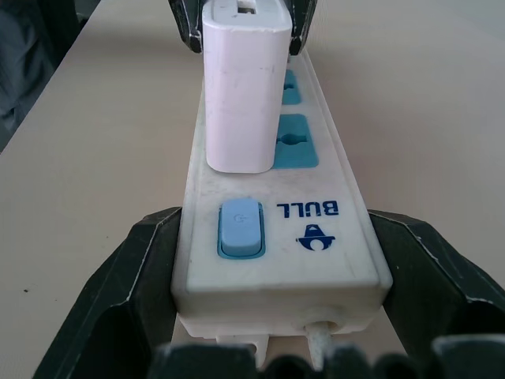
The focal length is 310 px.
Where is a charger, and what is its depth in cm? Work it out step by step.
Location: (238, 88)
Opposite edges: (203, 86), (283, 86)
Apparent span = 283 - 203 = 80 px
True span ≈ 2.2 cm
Distance = focal length × true span / apparent span = 310 × 2.2 / 80 = 8.5 cm
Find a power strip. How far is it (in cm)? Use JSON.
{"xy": [272, 238], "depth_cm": 8.4}
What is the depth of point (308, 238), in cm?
8.3
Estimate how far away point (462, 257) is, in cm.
6.5
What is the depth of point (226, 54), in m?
0.08
